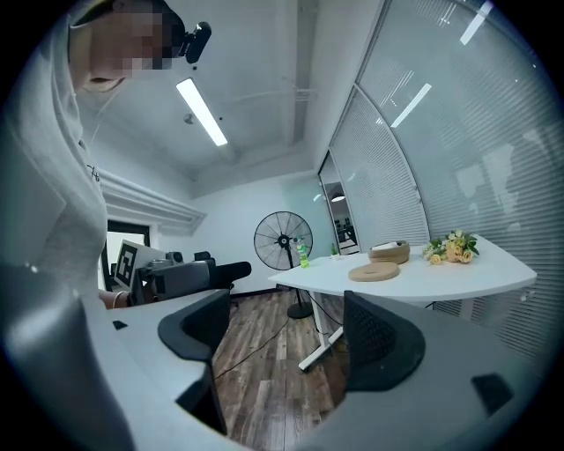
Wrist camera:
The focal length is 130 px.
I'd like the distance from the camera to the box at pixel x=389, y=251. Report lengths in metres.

About 0.503m.

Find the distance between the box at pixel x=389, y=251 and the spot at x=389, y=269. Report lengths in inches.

About 4.5in.

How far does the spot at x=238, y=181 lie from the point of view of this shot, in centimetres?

About 292.7cm.

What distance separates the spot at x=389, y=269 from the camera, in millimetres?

About 428mm.

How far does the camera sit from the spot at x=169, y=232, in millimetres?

About 2189mm.

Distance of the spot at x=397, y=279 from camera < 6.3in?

No.

